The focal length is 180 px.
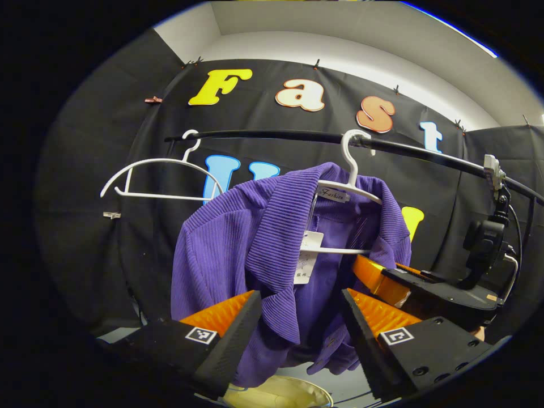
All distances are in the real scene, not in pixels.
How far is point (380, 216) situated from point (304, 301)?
7.50 inches

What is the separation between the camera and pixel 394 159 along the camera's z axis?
0.657m

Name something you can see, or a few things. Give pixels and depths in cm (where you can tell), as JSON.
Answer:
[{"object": "purple ribbed jacket", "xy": [235, 237], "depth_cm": 19.5}, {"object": "black rail", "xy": [279, 136], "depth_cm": 27.5}, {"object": "empty white hanger", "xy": [161, 179]}, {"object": "laundry hamper", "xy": [279, 394]}]

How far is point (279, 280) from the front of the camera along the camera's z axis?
17.0 cm

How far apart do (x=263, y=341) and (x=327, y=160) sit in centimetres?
71.0

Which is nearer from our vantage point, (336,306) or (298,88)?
(336,306)

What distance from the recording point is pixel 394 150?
0.610 feet

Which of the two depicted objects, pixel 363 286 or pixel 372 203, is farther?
pixel 372 203

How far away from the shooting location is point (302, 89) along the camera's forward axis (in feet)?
2.344

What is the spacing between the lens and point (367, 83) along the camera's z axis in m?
0.678

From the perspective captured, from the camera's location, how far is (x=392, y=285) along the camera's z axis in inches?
5.66

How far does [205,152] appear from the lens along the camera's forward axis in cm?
75.3

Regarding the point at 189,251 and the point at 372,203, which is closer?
the point at 189,251

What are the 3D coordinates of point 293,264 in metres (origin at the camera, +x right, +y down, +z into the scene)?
(0.020, 0.069, 0.172)

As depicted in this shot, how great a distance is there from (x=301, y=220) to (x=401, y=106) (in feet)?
3.339

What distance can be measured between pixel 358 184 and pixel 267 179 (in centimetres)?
13.5

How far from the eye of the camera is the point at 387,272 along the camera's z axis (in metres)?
0.155

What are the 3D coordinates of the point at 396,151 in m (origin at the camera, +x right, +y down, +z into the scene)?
(0.158, -0.080, 0.185)
